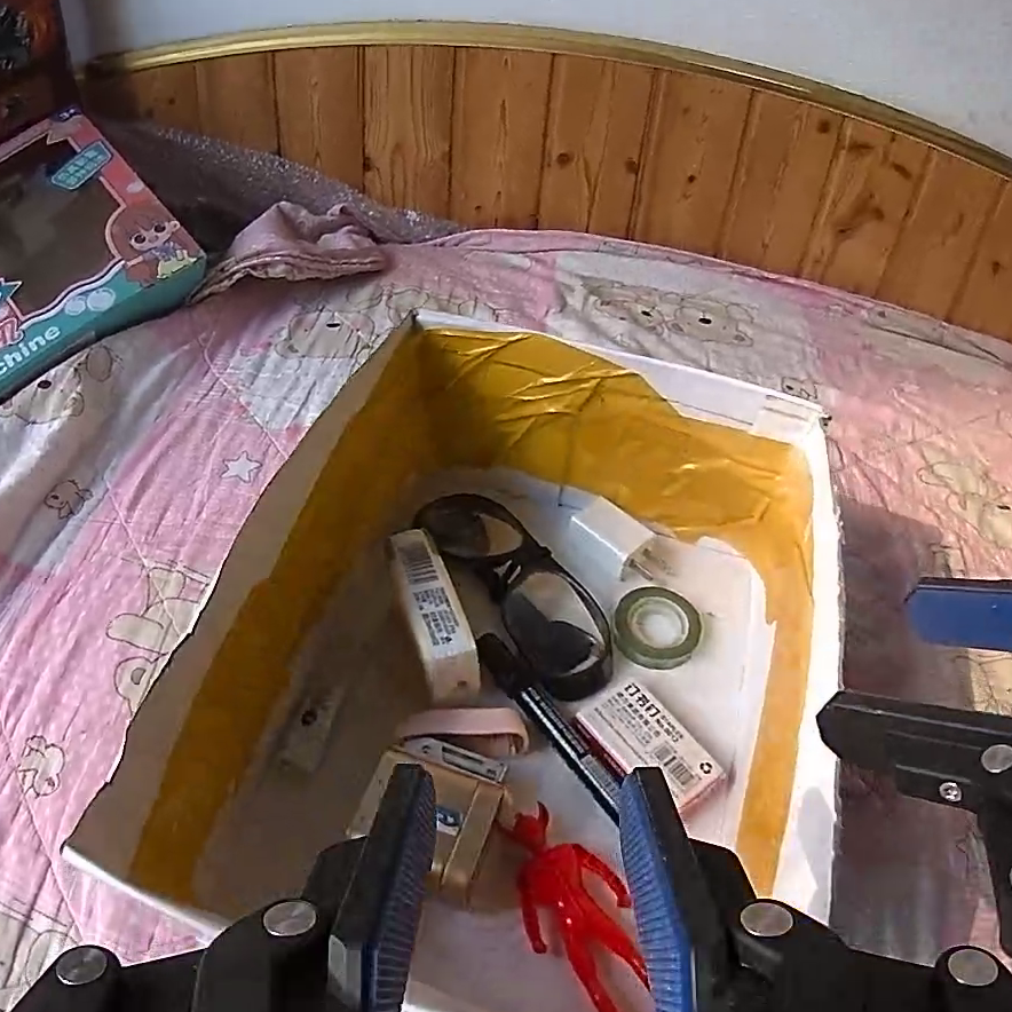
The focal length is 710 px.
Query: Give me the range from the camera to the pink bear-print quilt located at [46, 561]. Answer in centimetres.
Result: 38.1 centimetres, roughly.
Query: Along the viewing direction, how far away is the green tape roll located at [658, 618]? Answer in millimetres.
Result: It's roughly 388 millimetres from the lens.
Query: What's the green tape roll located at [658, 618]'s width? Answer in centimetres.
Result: 5.0 centimetres or so.
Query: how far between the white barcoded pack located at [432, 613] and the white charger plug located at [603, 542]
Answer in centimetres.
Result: roughly 12.7 centimetres
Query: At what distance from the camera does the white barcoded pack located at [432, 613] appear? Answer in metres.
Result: The depth is 0.317 metres.
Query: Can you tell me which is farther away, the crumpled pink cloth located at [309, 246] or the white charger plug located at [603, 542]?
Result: The crumpled pink cloth is more distant.
